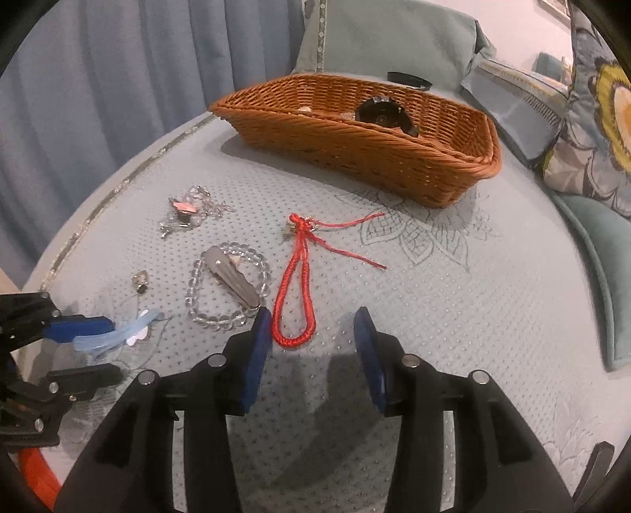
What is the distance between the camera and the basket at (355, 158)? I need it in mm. That's 185 mm.
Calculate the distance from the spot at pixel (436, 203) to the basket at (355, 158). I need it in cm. It's about 7.7 cm.
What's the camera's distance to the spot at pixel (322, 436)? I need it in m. It's 0.091 m away.
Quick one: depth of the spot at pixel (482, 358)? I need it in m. 0.107 m.
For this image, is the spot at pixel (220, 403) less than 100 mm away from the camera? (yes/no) yes
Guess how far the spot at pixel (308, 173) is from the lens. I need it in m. Depth: 0.221 m.
